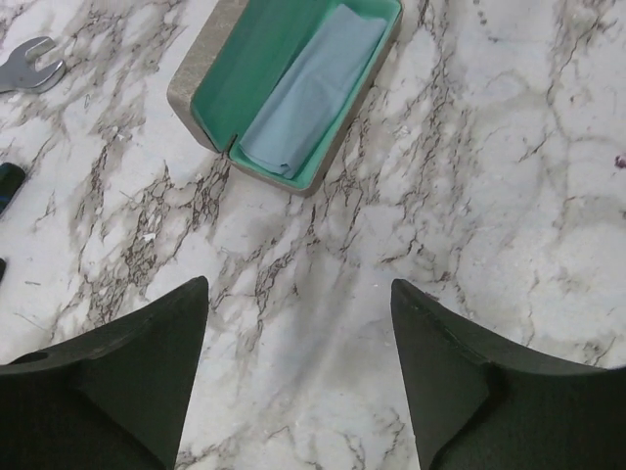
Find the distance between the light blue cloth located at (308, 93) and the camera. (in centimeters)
It's roughly 27.0 cm from the lens.
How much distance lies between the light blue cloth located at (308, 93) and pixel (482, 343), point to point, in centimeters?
I'd say 22.8 cm.
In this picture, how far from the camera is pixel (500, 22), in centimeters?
About 27.9 cm from the camera.
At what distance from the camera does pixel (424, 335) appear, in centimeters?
Maybe 9.8 cm.
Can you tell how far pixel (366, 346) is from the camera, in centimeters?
Looks like 23.9 cm.
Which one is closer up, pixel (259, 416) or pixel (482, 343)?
Pixel (482, 343), by the look of it.
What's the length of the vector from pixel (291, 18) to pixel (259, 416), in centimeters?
Estimated: 26.7 cm.
